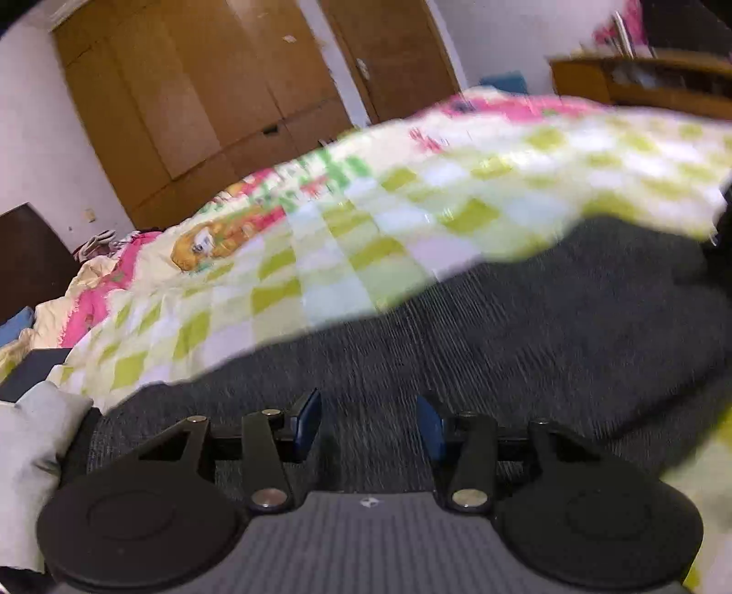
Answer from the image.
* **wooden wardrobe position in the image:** (x=183, y=92)
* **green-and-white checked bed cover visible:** yes
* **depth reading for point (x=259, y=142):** 1838mm
